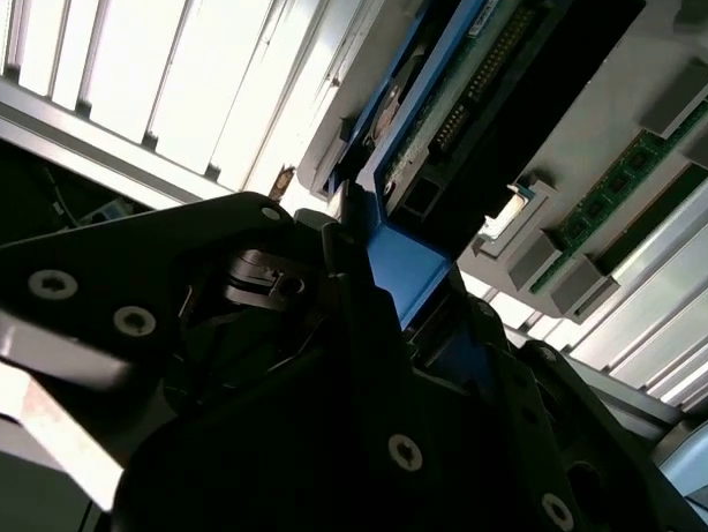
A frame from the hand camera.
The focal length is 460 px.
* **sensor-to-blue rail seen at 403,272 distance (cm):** 12.6
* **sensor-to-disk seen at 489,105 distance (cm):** 10.9
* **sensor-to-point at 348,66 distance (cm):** 24.5
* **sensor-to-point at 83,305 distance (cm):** 6.5
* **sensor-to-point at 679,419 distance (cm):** 37.4
